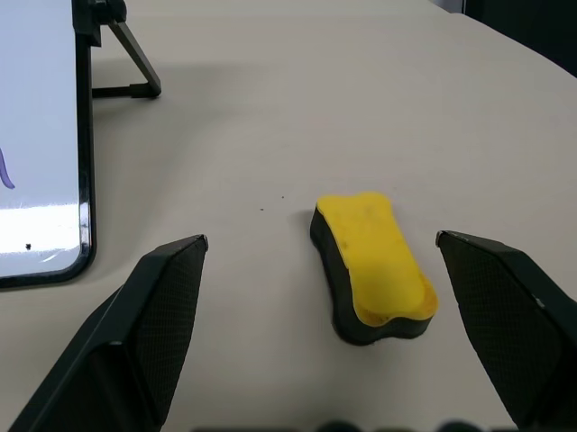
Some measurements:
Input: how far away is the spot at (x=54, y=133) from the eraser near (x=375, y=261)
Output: around 15.1 cm
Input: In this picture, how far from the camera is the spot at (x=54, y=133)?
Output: around 15.8 cm
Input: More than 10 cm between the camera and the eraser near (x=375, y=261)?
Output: yes
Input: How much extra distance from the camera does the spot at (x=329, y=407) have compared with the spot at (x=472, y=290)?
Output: around 4.2 cm
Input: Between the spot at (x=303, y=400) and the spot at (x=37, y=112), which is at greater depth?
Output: the spot at (x=37, y=112)
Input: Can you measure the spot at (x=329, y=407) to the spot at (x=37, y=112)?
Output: around 17.5 cm
